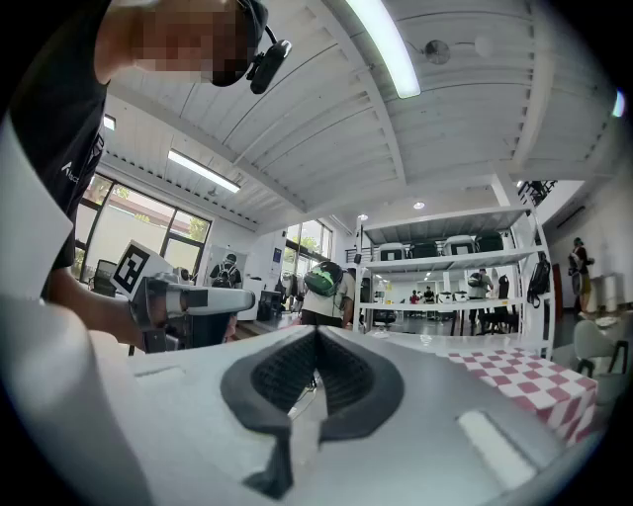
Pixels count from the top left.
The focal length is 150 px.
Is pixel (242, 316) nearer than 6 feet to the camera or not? no
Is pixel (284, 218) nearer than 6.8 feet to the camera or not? no
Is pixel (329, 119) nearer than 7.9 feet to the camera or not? yes
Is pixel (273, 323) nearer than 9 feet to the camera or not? no
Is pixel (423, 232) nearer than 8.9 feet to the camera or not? yes
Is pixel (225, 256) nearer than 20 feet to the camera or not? yes
